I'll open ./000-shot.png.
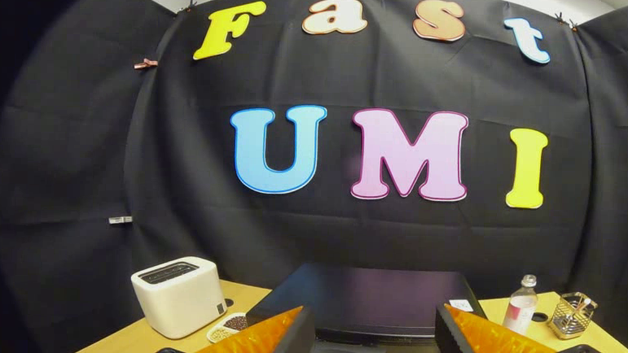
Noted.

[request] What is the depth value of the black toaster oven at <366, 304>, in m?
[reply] 0.327
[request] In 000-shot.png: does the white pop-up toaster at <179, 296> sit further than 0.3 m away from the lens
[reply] Yes
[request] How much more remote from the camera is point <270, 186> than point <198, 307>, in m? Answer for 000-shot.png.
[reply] 0.346
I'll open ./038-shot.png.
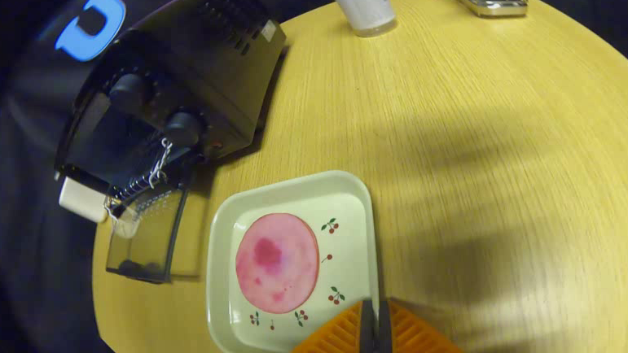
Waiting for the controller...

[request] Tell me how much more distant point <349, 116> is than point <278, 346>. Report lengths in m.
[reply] 0.083
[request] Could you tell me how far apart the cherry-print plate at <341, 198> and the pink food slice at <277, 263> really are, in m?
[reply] 0.077
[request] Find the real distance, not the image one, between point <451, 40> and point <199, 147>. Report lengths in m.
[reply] 0.303
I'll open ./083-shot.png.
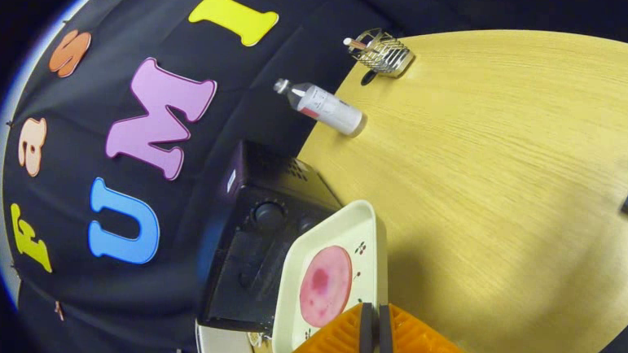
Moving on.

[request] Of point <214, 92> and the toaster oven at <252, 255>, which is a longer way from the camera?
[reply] point <214, 92>
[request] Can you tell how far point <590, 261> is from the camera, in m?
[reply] 0.118
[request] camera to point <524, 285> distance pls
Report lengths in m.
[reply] 0.167
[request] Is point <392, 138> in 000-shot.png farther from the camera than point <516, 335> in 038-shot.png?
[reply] Yes
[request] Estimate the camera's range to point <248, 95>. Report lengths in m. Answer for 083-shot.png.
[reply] 0.781
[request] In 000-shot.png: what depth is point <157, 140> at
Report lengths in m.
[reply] 0.943
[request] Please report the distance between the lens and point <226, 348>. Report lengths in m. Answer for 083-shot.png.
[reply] 0.543
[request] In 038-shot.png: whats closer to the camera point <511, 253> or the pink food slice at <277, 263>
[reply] point <511, 253>
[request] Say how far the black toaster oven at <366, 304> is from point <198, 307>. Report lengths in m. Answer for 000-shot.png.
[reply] 0.398
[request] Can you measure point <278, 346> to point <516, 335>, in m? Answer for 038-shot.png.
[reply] 0.166
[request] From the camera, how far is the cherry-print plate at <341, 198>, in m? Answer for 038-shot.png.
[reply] 0.197
